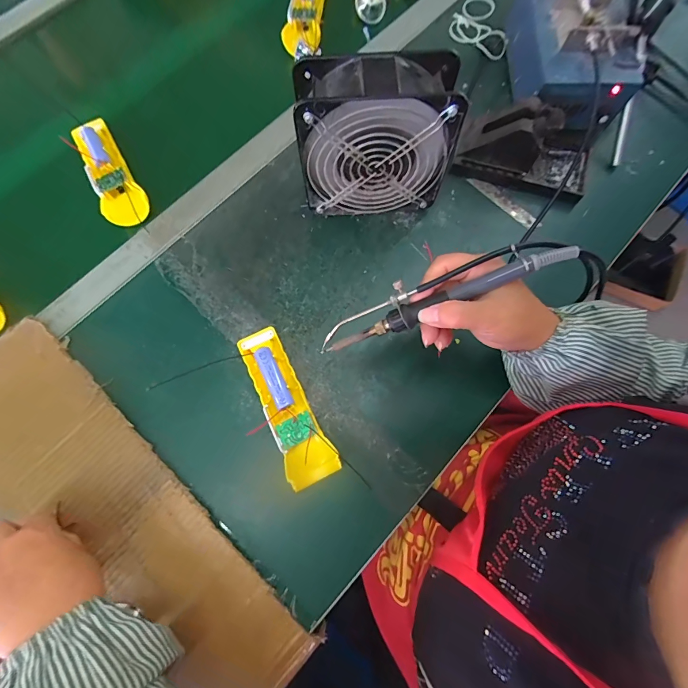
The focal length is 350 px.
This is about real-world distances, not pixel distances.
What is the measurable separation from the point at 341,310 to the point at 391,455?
6.47 inches

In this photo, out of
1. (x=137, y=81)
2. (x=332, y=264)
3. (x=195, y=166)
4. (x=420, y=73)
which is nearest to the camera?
(x=420, y=73)

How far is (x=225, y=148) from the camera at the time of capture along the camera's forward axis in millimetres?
1170

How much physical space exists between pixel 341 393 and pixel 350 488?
0.308 ft

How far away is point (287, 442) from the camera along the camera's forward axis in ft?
1.097

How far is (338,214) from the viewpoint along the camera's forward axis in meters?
0.425

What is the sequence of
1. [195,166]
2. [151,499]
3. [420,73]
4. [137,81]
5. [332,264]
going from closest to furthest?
[420,73]
[151,499]
[332,264]
[137,81]
[195,166]

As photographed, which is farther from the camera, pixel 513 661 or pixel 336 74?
pixel 336 74

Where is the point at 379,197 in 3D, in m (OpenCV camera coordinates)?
(0.040, -0.165, 0.397)

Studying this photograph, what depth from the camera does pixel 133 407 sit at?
366mm

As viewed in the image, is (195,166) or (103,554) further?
(195,166)

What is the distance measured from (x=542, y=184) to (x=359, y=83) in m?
0.270

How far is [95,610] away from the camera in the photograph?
0.800 ft

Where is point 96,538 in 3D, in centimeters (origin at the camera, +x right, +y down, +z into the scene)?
(-23.2, 18.2, 33.2)

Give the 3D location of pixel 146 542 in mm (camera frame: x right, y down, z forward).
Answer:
(-184, 185, 329)

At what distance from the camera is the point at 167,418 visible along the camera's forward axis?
0.365 m

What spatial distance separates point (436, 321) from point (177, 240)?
12.78 inches

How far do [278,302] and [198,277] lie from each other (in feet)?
0.326

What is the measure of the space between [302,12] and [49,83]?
932 mm

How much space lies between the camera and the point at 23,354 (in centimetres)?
37.3

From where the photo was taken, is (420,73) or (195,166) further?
(195,166)

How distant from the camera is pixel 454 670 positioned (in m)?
0.211

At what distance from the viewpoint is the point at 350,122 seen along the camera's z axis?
0.992 ft
